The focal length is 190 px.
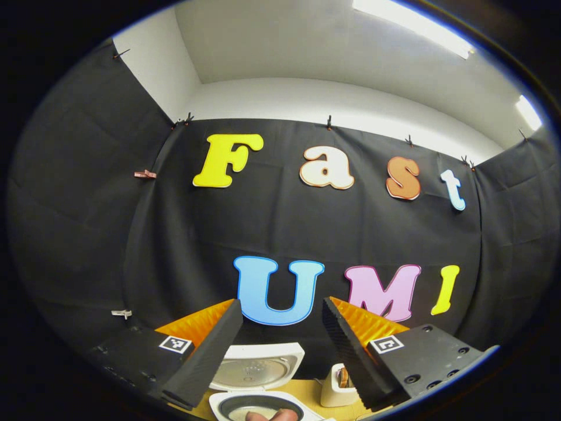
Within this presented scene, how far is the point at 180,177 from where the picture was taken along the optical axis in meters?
0.769

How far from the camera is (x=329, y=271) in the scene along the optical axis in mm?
638

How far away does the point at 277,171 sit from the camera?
783 mm

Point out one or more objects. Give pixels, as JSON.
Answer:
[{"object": "toaster", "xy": [337, 386]}]

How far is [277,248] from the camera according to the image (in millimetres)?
668

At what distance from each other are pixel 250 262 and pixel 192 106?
1.175 meters

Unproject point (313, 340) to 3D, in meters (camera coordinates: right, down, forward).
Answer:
(0.124, 0.553, 0.536)

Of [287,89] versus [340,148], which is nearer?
[340,148]

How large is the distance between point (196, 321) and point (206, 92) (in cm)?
153.8

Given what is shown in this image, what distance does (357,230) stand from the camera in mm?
693

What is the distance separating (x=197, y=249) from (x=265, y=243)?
0.886ft

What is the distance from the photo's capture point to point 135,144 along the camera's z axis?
61.5 cm

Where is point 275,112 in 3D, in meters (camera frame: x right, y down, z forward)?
(-0.029, -0.647, 0.955)

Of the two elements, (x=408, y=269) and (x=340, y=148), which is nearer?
(x=408, y=269)

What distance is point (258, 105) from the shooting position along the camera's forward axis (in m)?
0.978

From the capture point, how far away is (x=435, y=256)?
2.053ft

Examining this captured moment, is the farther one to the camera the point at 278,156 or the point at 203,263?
the point at 278,156

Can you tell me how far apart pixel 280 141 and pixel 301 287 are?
0.733 meters
